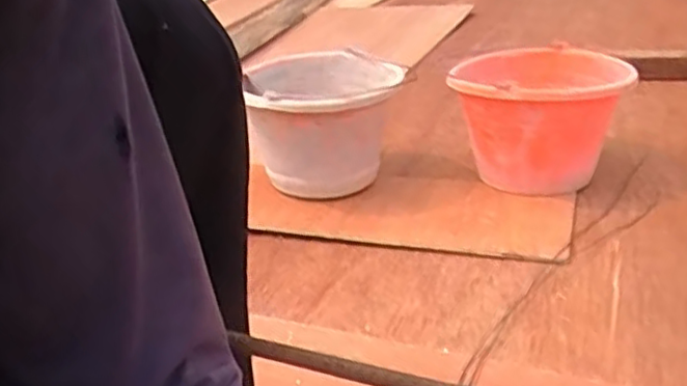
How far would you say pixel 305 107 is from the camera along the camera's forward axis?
3.012ft

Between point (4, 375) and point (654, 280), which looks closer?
point (4, 375)

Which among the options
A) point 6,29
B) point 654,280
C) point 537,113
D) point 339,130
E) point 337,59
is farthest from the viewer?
point 337,59

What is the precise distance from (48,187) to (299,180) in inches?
30.82

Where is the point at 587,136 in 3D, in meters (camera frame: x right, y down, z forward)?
(0.337, -0.078, 0.962)

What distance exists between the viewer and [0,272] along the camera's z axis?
24.6 cm

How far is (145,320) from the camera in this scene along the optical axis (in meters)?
0.278

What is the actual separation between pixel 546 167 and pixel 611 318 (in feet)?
0.952

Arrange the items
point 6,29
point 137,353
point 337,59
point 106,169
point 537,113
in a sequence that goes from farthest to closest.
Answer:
1. point 337,59
2. point 537,113
3. point 137,353
4. point 106,169
5. point 6,29

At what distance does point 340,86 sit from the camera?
3.854 feet

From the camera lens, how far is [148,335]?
0.922 ft

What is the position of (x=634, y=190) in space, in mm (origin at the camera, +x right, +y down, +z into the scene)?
(418, -4, 1004)

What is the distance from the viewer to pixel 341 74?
1.171m

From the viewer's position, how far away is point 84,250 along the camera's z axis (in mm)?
255

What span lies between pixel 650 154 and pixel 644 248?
0.263 m

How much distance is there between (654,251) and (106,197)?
788 millimetres

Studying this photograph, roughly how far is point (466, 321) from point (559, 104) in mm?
333

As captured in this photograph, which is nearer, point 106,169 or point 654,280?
point 106,169

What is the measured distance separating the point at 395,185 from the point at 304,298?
0.310 metres

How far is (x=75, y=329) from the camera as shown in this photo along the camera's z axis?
259mm

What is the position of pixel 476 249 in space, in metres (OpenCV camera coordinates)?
(0.170, 0.072, 0.892)

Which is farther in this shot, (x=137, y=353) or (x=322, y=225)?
(x=322, y=225)

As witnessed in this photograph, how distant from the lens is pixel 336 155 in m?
1.050
